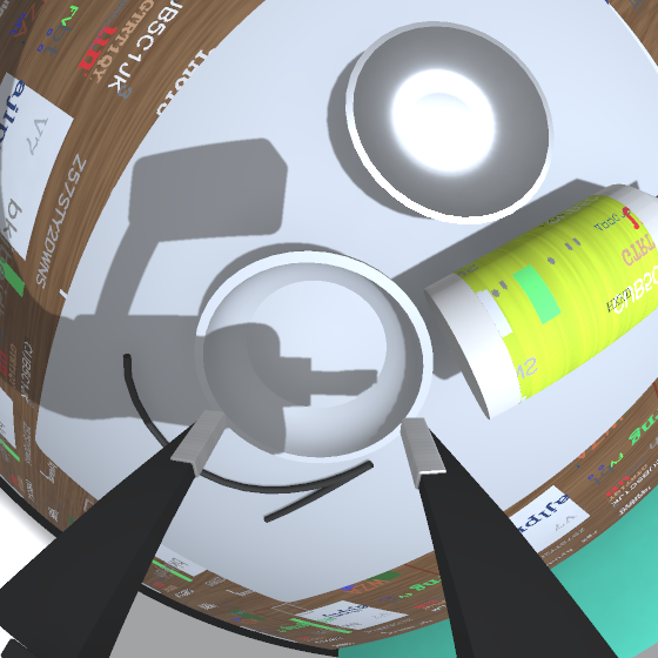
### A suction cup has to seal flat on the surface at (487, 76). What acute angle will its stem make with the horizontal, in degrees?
46 degrees

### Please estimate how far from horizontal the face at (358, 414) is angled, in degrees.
48 degrees

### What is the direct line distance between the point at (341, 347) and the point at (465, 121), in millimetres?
132 mm

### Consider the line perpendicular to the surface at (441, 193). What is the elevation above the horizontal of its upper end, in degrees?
48 degrees

